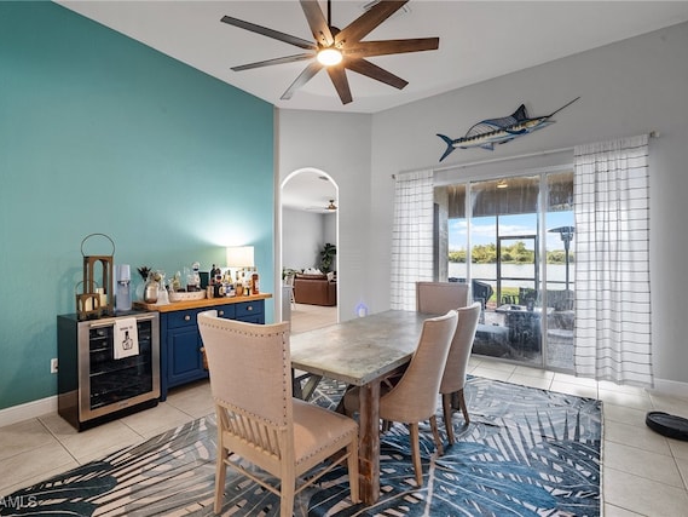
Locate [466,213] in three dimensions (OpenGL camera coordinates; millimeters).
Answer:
(1516, 558, -4408)

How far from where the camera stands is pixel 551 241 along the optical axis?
12.6ft

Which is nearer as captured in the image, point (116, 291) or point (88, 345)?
point (88, 345)

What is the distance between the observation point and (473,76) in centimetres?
411

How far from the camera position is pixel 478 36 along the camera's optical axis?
3319mm

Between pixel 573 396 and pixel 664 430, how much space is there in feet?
2.39

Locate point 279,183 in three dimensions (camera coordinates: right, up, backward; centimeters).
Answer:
(-89, 104, -488)

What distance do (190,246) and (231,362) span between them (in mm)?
2621

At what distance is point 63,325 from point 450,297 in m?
3.22

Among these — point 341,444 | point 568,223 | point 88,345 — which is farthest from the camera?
point 568,223

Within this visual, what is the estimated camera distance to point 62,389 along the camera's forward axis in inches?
109

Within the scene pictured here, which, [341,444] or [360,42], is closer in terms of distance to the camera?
[341,444]

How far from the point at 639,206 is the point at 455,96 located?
7.66 feet

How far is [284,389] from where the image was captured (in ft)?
4.66

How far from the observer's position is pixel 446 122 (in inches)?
177

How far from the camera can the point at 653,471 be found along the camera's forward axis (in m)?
2.10

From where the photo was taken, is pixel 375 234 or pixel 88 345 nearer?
pixel 88 345

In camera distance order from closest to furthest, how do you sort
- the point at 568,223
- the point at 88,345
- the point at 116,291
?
1. the point at 88,345
2. the point at 116,291
3. the point at 568,223

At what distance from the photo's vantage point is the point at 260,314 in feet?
13.1

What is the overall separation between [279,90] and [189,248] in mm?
2226

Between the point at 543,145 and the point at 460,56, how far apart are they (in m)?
1.31

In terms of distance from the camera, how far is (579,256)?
139 inches

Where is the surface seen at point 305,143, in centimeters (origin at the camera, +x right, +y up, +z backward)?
(-55, 162, -497)
